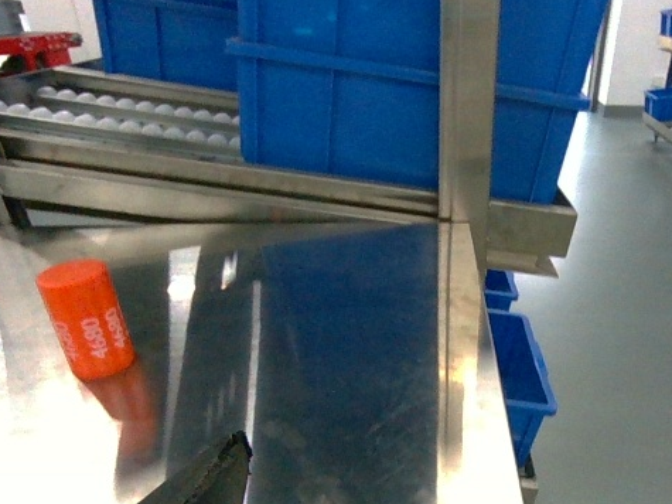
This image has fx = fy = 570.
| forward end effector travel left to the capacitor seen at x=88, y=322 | 28.0 centimeters |
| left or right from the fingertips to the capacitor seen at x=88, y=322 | left |
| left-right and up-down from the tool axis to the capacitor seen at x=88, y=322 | left: 26.0 centimeters, down: 14.1 centimeters |
